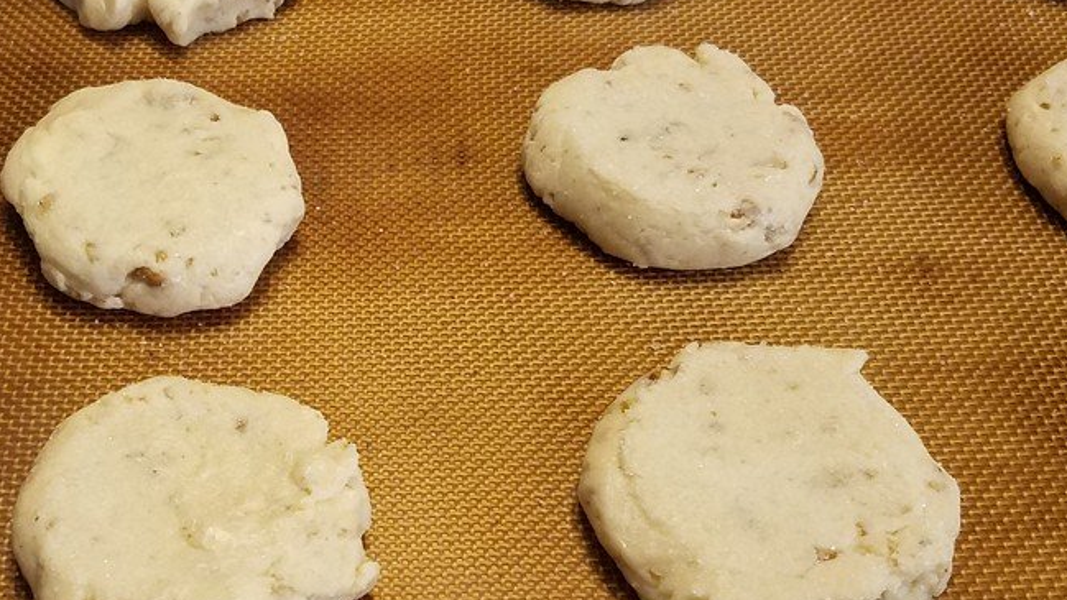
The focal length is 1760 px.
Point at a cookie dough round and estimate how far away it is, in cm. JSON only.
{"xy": [770, 500], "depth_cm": 31.1}
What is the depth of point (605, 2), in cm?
39.1
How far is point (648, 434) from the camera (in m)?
0.32
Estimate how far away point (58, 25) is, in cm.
38.3
